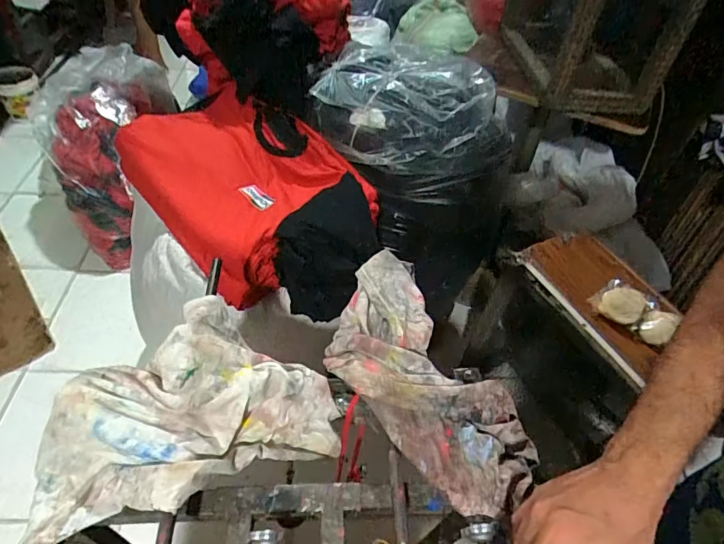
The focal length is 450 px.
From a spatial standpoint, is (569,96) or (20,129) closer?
(569,96)

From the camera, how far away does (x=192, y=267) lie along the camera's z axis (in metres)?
0.851

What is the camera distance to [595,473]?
368 millimetres

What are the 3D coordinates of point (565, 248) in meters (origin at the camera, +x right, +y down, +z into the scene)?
(0.474, -0.055, 1.049)

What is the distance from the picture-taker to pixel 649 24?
983 millimetres

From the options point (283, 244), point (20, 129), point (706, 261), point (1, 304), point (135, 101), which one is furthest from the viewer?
point (20, 129)

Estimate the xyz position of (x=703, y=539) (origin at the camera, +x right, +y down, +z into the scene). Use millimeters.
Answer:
(347, 272, 459)

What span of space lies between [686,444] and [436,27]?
4.860ft

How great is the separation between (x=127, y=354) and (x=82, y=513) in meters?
1.067

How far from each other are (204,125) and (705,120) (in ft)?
3.948

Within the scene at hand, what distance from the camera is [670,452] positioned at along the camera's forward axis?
1.129ft

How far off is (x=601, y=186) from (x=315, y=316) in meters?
0.885

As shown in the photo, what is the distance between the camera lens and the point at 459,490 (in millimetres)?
463

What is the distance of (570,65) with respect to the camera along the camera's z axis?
0.993 meters

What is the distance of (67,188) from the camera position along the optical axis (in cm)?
151.0

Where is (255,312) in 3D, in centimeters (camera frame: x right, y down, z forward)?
(-20.2, 7.7, 85.6)

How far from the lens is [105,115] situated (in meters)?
1.476

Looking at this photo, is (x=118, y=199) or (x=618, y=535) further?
(x=118, y=199)

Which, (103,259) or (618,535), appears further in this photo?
(103,259)

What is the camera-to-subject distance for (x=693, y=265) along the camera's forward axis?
128.2 centimetres

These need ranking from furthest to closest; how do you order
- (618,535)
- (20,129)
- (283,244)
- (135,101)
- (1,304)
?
(20,129) > (135,101) > (1,304) > (283,244) > (618,535)

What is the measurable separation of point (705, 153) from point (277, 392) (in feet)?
3.964

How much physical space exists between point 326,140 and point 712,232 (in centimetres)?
103.6
